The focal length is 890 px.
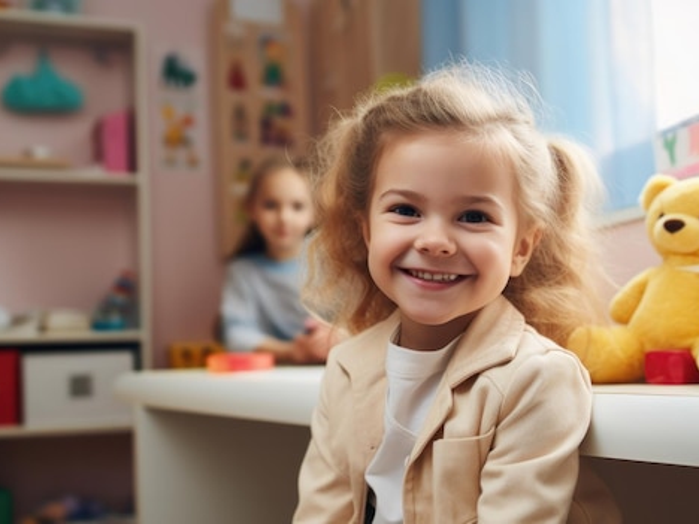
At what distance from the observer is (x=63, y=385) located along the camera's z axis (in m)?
2.23

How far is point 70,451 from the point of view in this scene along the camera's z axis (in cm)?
244

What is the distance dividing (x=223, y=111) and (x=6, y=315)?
0.86 meters

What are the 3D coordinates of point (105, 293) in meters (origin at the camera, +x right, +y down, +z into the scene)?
(-0.70, 0.09, 2.52)

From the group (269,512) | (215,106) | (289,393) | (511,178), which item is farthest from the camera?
(215,106)

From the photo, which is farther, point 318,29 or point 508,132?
point 318,29

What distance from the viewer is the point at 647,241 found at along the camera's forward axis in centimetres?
111

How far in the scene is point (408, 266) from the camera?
83 centimetres

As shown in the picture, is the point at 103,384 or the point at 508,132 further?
the point at 103,384

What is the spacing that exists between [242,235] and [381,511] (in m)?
1.67

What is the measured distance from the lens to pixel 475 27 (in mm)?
1763

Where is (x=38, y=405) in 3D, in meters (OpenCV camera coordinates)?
(-0.78, 0.36, 2.20)

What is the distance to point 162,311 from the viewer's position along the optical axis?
258 cm

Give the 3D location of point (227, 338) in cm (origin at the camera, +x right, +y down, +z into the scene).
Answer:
(-28, 17, 203)

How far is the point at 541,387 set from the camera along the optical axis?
29.4 inches

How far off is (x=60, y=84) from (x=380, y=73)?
89 centimetres

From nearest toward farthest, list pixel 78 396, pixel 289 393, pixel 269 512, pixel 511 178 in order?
pixel 511 178
pixel 289 393
pixel 269 512
pixel 78 396

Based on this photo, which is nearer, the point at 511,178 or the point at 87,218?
the point at 511,178

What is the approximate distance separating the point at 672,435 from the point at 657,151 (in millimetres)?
600

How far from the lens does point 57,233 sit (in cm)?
248

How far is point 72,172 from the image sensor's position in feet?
7.53

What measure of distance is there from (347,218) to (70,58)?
182 centimetres

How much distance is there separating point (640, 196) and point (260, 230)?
50.3 inches
